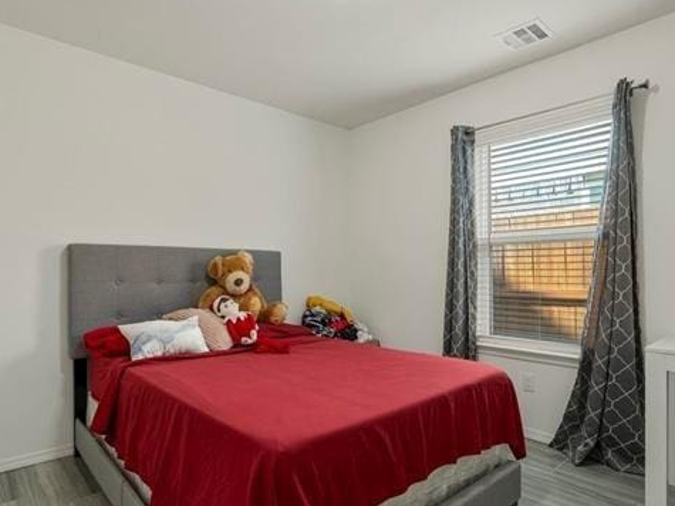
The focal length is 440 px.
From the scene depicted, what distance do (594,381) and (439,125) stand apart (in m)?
2.10

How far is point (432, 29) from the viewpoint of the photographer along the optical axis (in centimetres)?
251

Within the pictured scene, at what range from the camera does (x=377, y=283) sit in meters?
3.90

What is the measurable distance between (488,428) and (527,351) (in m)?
1.20

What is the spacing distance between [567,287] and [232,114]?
8.85ft

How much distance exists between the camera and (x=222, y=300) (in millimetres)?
2948

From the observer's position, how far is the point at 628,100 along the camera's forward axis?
7.96ft

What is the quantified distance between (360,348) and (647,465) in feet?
4.92

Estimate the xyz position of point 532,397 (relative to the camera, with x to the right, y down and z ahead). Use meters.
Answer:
(1.29, 0.96, 2.89)

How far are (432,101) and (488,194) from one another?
900 millimetres

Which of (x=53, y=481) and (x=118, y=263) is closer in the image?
(x=53, y=481)

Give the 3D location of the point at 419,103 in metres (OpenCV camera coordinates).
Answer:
(0.67, -1.22, 3.60)

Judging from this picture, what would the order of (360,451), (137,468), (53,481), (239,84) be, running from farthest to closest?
1. (239,84)
2. (53,481)
3. (137,468)
4. (360,451)

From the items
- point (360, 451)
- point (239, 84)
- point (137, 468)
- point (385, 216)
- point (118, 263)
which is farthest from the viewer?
point (385, 216)

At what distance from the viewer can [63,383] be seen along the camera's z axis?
8.56 ft

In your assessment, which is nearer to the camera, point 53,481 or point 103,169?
point 53,481

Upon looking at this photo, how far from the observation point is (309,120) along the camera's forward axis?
3.96m

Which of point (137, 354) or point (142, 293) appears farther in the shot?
point (142, 293)

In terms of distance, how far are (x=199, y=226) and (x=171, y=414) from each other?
1801 millimetres

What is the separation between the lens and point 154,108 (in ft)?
9.83

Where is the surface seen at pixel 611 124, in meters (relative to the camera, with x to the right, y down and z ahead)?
(1.57, -0.73, 2.52)

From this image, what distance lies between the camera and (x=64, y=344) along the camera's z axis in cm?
262

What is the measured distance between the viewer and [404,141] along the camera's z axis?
374 centimetres
